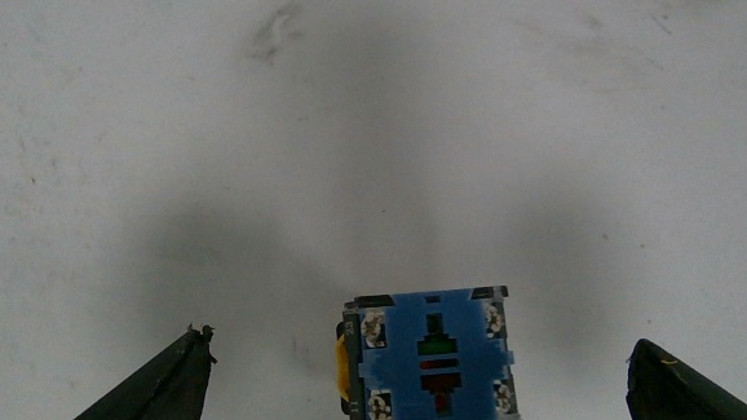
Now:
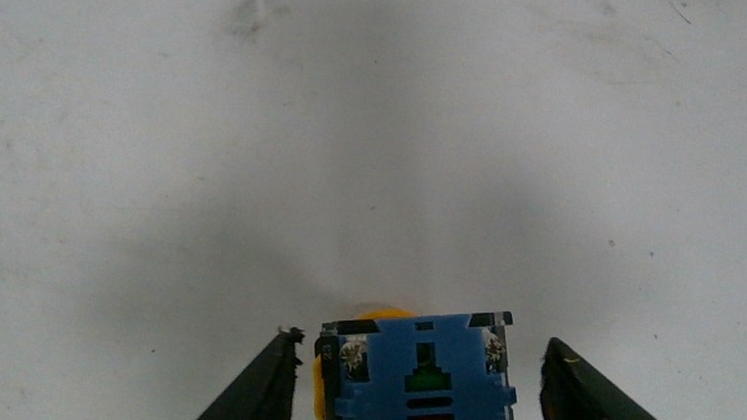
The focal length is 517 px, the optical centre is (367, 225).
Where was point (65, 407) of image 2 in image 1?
hidden
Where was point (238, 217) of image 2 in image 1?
[262, 222]
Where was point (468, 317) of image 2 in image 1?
[470, 291]
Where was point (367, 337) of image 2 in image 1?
[384, 310]
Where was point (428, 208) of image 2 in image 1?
[434, 209]
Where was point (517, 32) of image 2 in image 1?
[511, 47]
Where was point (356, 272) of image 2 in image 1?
[370, 269]
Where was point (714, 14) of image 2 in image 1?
[693, 25]
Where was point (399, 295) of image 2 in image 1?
[411, 289]
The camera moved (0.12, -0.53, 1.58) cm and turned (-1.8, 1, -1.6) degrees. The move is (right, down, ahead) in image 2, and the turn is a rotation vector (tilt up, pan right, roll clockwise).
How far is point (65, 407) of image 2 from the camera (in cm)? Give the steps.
Match in image 1: hidden, so can't triangulate
Depth by eye ≈ 14.8 cm
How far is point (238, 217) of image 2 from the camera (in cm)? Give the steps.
Match in image 1: (262, 222)
Lens distortion: small
Without the rotation = (262, 222) rotated by (1.8, -1, 1.6) degrees = (253, 203)
Parallax in x = 253 − 238 = 15 px
Pixels from centre = 253 − 367 = -114 px
Depth = (focal length × move right − pixels from centre × move ahead) ÷ parallax = (517 × 0.12 − (-114) × 1.58) ÷ 15 = (62.04 − (-180.12)) ÷ 15 = 242.16 ÷ 15 = 16.1 cm
